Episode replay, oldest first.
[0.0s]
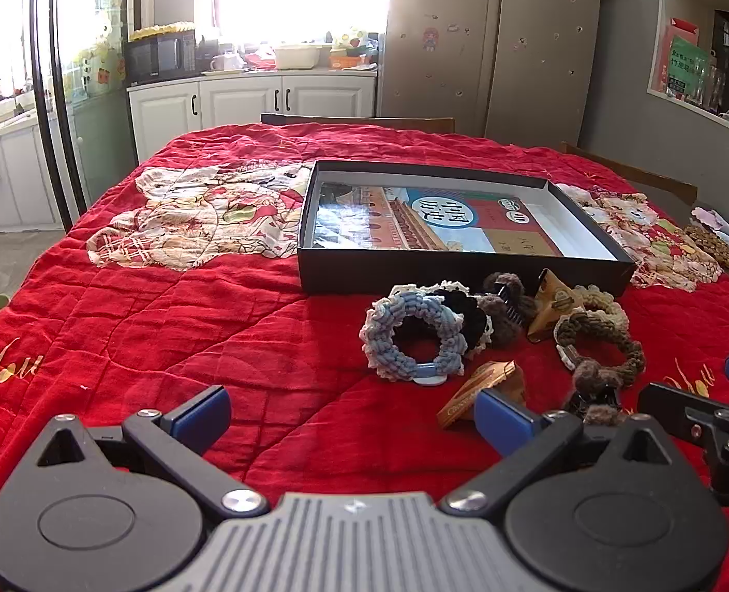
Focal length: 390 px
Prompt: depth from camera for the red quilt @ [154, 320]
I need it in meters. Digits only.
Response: 0.27

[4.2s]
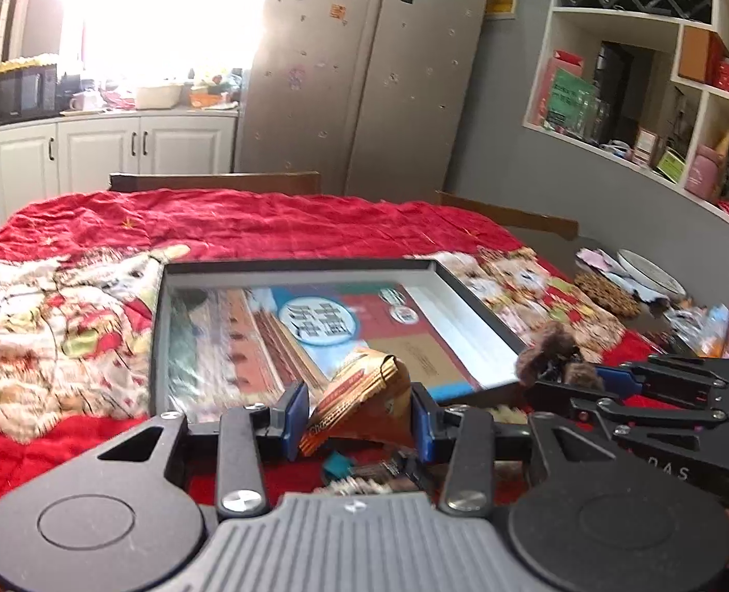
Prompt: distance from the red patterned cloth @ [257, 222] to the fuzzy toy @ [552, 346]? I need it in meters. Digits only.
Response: 0.45

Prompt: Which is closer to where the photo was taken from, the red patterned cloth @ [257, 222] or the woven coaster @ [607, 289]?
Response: red patterned cloth

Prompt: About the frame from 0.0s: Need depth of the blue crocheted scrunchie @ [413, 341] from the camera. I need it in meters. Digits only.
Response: 0.27

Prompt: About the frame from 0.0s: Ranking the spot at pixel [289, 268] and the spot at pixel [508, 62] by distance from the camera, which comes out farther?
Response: spot at pixel [508, 62]

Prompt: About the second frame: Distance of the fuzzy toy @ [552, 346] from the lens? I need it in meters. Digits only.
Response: 0.20

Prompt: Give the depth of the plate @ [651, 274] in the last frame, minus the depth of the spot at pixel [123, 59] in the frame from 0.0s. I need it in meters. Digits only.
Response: -0.86

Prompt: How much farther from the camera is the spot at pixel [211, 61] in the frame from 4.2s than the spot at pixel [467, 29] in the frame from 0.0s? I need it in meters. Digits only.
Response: 0.40

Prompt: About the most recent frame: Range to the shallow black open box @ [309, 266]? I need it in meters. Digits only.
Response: 0.41

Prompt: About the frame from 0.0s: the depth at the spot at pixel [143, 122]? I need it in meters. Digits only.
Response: 1.75

